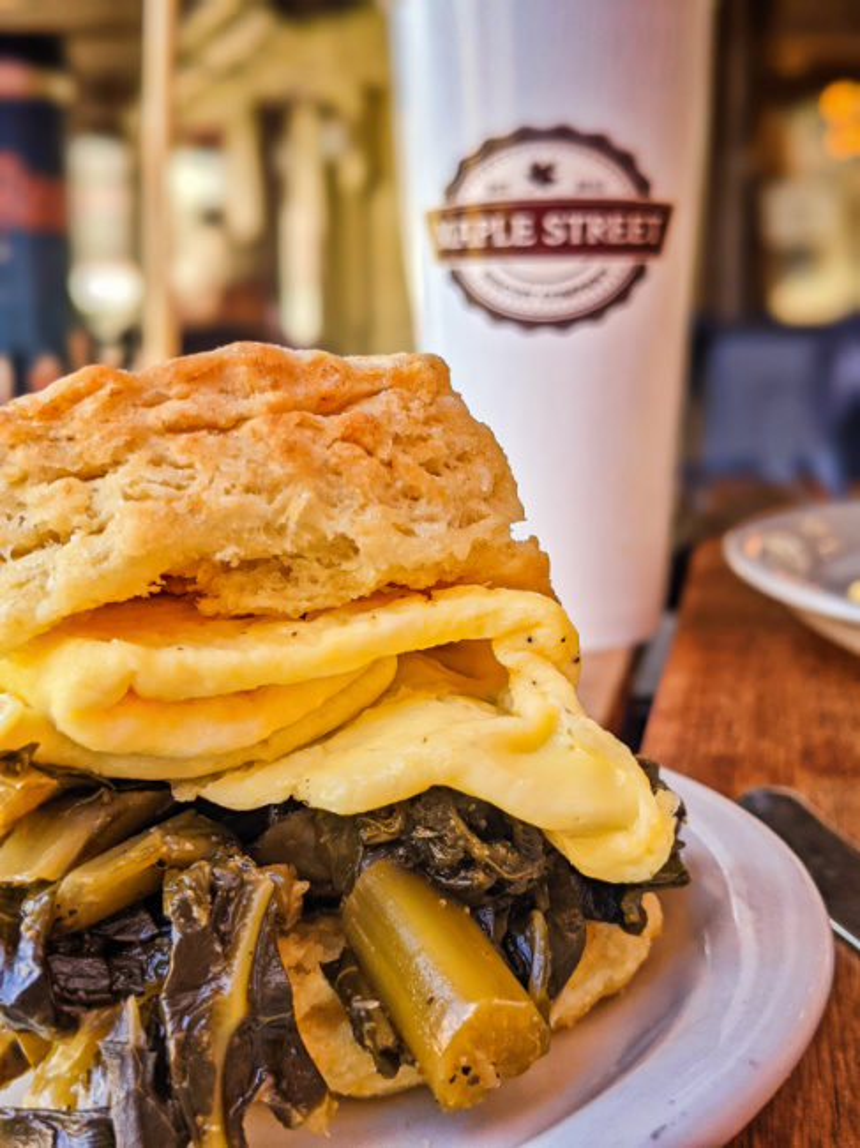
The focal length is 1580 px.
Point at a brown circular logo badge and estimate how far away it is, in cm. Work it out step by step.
Location: (548, 226)
Endpoints: (431, 235), (668, 218)
Span in the image = √((668 − 431)² + (235 − 218)²) = 238 px
Real span ≈ 6.2 cm
Depth = focal length × real span / span in the image = 1580 × 6.2 / 238 = 41.2 cm
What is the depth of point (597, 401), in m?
0.43
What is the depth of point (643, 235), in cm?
41.8
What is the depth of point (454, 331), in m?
0.43
